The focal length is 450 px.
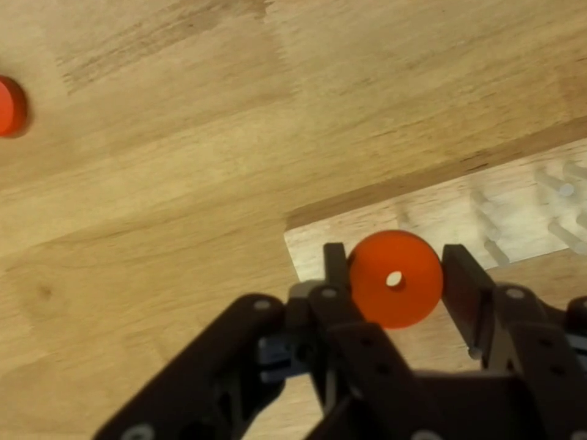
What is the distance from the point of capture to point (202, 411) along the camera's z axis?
0.278 ft

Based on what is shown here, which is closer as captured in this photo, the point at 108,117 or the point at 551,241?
the point at 551,241

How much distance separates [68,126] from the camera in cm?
28.2

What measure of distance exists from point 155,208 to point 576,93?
246 mm

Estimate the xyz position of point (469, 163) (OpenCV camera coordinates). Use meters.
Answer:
(0.097, -0.031, 0.243)

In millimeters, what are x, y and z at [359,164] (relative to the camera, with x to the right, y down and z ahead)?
(38, -32, 255)

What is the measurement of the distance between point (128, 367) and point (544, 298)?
0.271 metres

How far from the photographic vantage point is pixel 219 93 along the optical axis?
0.260 metres

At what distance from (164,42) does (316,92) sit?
9.2 centimetres

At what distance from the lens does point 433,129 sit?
243mm

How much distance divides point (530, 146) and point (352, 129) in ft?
0.314

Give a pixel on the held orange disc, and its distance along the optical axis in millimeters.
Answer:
(419, 282), 160 millimeters

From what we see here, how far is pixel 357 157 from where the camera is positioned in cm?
25.4

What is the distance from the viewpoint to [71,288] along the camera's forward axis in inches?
12.15

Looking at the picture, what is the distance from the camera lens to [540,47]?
224 millimetres

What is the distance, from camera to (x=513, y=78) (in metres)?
0.230

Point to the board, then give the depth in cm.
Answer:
(439, 211), 24.1 cm

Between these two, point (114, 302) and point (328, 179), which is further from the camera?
point (114, 302)
